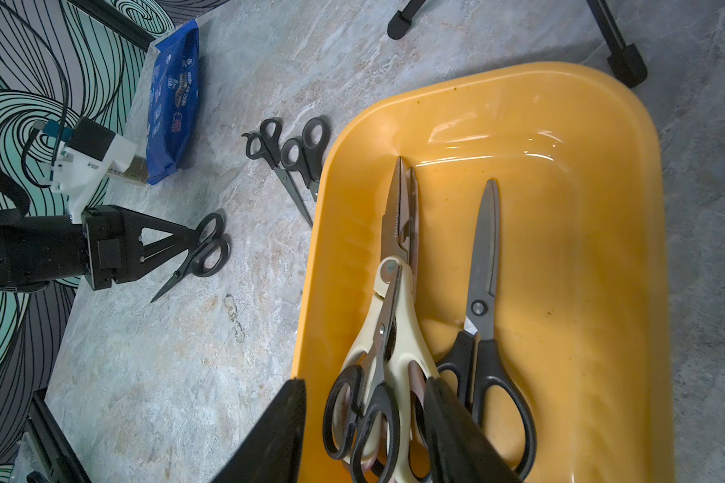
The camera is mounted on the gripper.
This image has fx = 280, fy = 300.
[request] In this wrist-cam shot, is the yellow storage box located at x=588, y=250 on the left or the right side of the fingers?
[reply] right
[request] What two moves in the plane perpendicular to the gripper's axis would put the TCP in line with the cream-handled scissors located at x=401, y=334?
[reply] right 0.025 metres, then down 0.036 metres
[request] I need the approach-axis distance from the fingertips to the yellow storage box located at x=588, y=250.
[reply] around 0.071 metres
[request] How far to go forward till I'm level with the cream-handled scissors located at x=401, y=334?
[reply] around 0.063 metres
